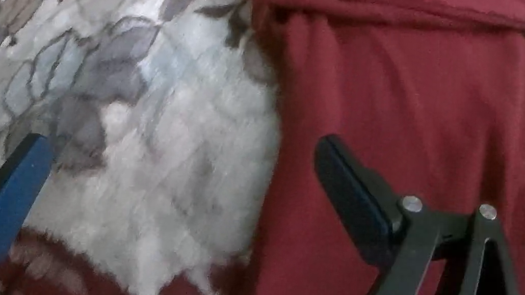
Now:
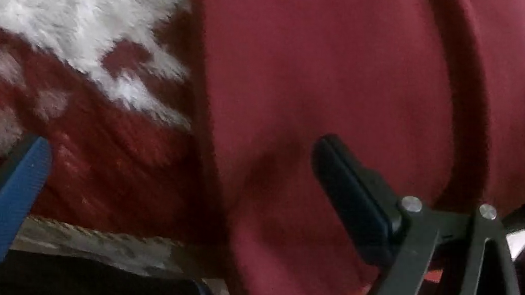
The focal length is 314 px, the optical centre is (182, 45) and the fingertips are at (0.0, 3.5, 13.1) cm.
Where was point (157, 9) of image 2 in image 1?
[216, 257]
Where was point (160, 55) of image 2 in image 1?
out of view
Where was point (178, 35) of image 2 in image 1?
[232, 283]
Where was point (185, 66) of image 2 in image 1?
out of view
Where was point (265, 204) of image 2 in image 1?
out of view
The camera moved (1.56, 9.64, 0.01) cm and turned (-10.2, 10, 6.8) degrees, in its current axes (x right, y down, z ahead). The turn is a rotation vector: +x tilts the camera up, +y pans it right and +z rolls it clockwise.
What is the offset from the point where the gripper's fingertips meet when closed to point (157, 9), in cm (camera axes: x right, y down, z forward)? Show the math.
In image 1: (216, 257)
Lens distortion: too large to triangulate
Estimated depth: about 14.9 cm
Right of the camera = (x - centre x) * depth / focal length = (157 - 182) * 14.9 / 314 = -1.2 cm
Down from the camera = (y - centre y) * depth / focal length = (9 - 45) * 14.9 / 314 = -1.7 cm
From the fingertips = (right, down, depth) - fingertips = (-1.2, -1.7, 14.9) - (0.0, 3.5, 13.1) = (-1.2, -5.2, 1.8) cm
Between the fingers? no
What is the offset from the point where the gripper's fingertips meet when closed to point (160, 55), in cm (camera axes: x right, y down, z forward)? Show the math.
In image 1: out of view, so can't triangulate
Estimated depth: about 14.0 cm
Right of the camera = (x - centre x) * depth / focal length = (160 - 182) * 14.0 / 314 = -1.0 cm
Down from the camera = (y - centre y) * depth / focal length = (55 - 45) * 14.0 / 314 = 0.4 cm
From the fingertips = (right, down, depth) - fingertips = (-1.0, 0.4, 14.0) - (0.0, 3.5, 13.1) = (-1.0, -3.1, 0.9) cm
Between the fingers? no
